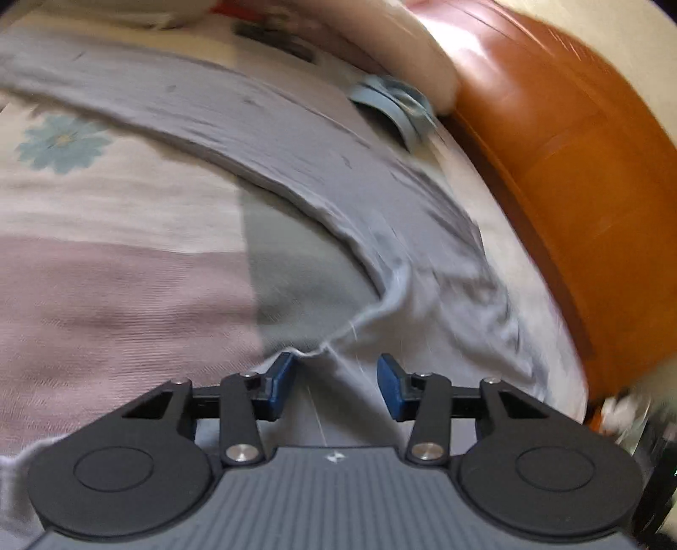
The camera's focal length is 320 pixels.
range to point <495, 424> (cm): 6
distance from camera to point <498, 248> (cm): 51
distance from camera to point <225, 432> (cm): 6
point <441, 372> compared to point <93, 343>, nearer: point <93, 343>
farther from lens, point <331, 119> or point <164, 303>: point <331, 119>
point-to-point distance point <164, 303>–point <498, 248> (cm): 54
